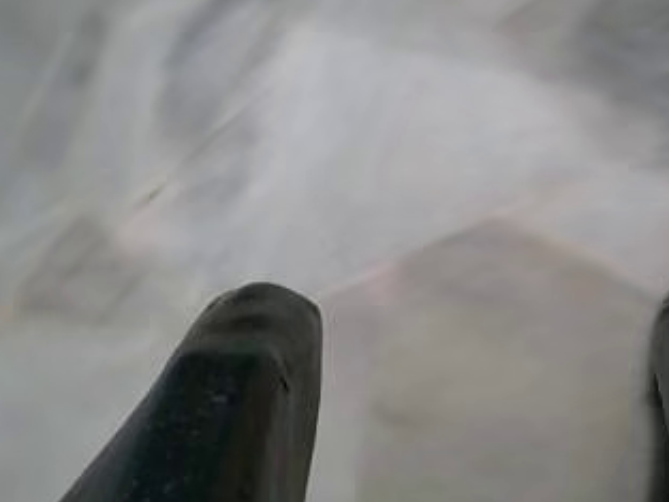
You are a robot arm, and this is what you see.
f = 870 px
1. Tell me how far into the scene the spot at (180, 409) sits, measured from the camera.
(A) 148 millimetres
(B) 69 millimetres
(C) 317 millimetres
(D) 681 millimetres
(B) 69 millimetres
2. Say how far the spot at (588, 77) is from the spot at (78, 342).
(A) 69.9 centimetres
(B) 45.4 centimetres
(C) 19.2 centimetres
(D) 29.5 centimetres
(B) 45.4 centimetres
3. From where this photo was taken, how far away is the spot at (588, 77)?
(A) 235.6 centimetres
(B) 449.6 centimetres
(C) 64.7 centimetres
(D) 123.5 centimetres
(C) 64.7 centimetres
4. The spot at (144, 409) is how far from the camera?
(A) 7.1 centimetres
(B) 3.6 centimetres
(A) 7.1 centimetres
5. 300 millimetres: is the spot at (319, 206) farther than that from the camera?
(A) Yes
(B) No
(A) Yes
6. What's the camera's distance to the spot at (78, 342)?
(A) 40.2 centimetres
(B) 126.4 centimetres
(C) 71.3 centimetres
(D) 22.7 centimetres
(C) 71.3 centimetres
